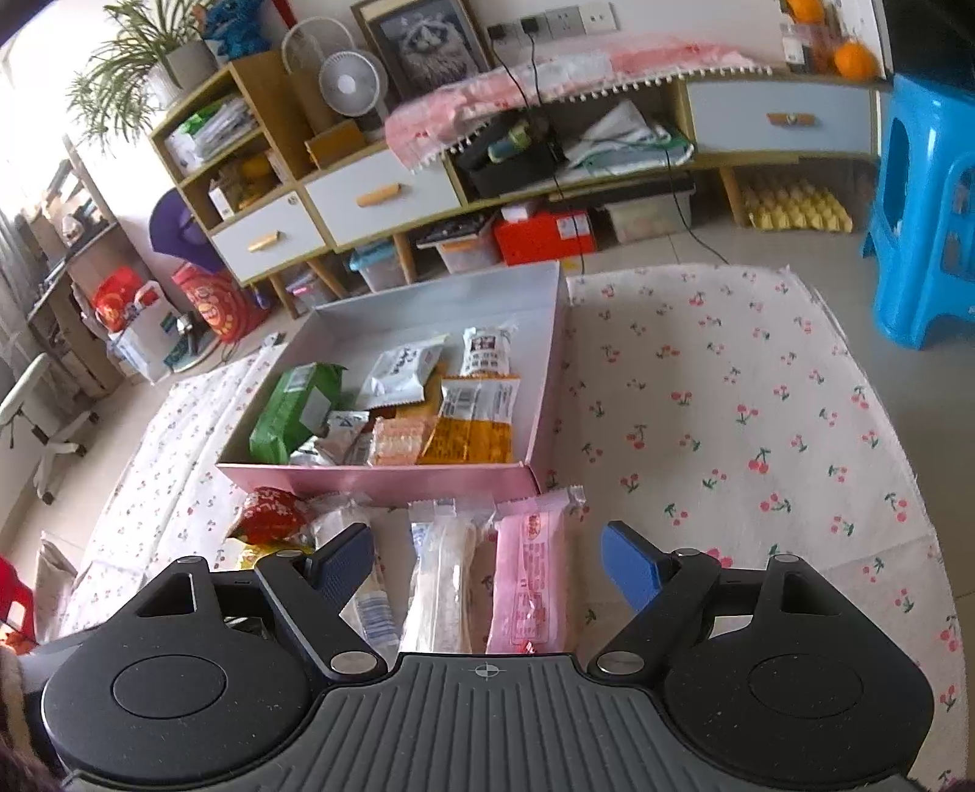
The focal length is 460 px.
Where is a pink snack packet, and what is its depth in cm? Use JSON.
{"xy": [533, 619], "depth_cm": 18.5}
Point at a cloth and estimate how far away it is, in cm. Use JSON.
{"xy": [723, 421], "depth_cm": 24.7}
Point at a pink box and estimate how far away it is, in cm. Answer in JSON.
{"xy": [350, 334], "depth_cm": 43.3}
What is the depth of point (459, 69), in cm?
90.1
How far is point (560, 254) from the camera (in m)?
1.017
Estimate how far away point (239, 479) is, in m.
0.310
